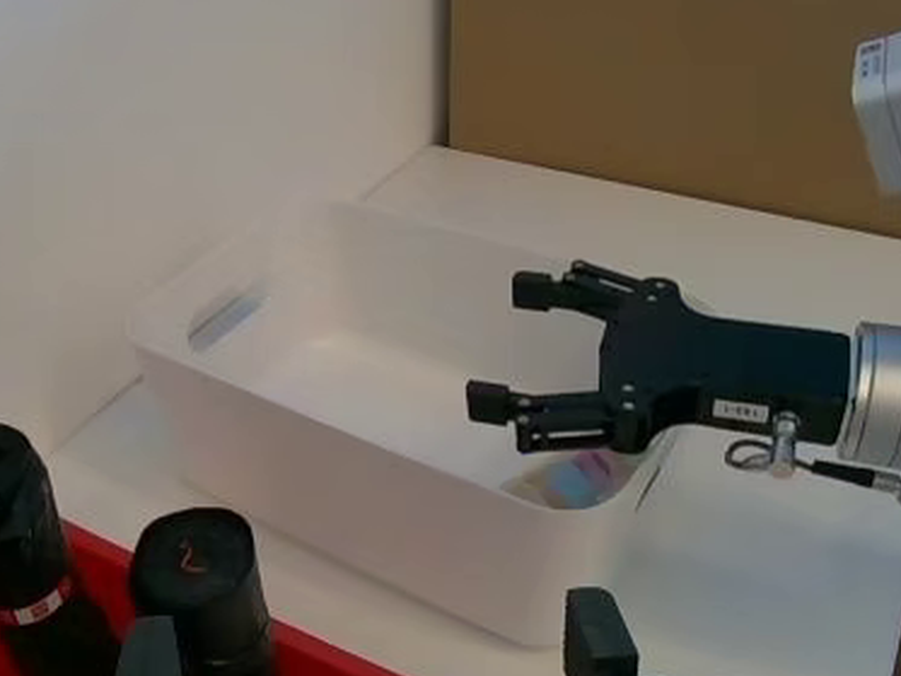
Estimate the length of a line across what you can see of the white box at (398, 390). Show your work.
Actual span ~ 21.5 cm
Edge pixels: (323, 552), (471, 238)
Span in pixels = sqrt((471 - 323)**2 + (552 - 238)**2) = 347 px
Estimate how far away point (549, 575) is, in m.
0.44
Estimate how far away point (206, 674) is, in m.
0.34
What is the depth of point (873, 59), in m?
0.33
